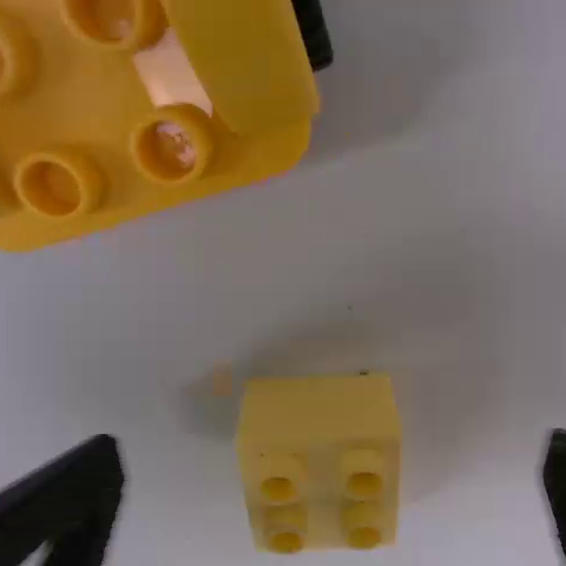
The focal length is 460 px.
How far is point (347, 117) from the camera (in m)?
0.075
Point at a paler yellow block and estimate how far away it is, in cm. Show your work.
Position in the image: (317, 436)
Opposite edges: (240, 467), (399, 460)
Size in pixels = sqrt((399 - 240)**2 + (467 - 460)**2) = 159 px
Actual size ~ 2.9 cm
Distance = focal length * actual size / size in pixels = 460 * 2.9 / 159 = 8.4 cm
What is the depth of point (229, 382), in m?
0.102
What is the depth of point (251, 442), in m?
0.081
